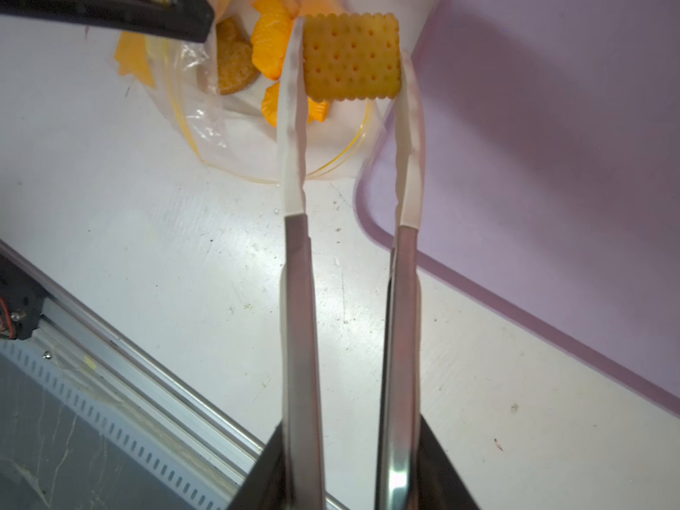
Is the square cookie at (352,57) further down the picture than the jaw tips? No
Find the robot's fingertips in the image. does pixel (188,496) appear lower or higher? Lower
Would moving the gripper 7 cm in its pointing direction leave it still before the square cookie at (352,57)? Yes
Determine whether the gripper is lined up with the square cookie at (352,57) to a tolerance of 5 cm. No
